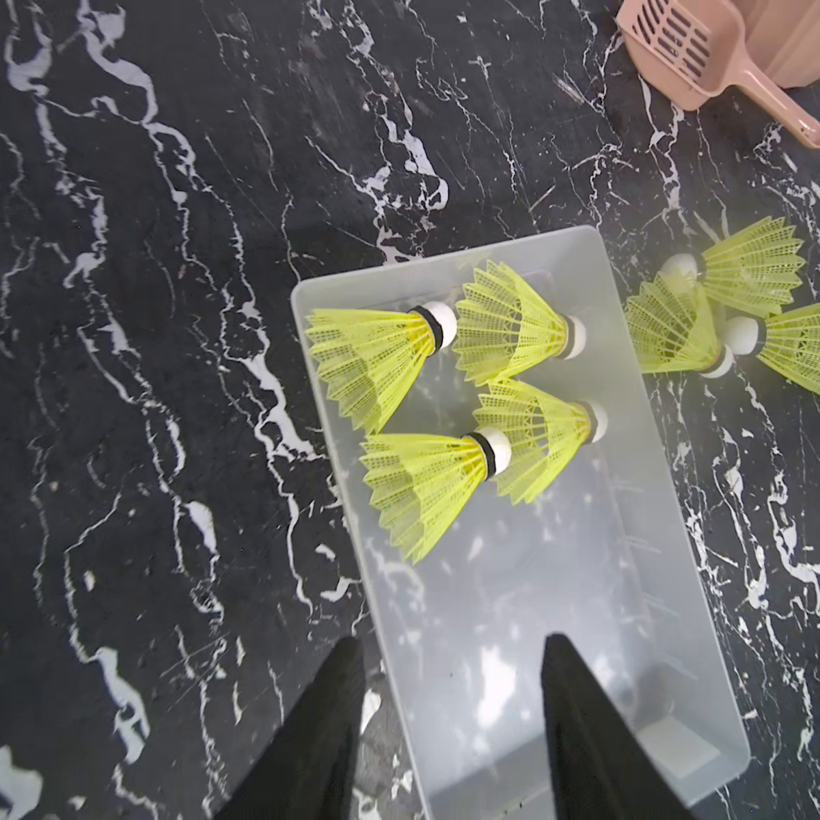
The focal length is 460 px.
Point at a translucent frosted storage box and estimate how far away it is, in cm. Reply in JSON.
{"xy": [577, 562], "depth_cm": 29.0}
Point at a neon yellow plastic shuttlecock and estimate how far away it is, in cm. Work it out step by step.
Pixel: (372, 348)
Opposite edges: (380, 311), (387, 420)
Span in the image = √((387 − 380)² + (420 − 311)²) = 109 px
True span ≈ 5.1 cm
Distance from the camera = focal length × true span / span in the image = 460 × 5.1 / 109 = 21.5 cm
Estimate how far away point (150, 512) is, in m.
0.231
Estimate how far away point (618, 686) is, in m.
0.287
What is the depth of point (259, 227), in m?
0.262
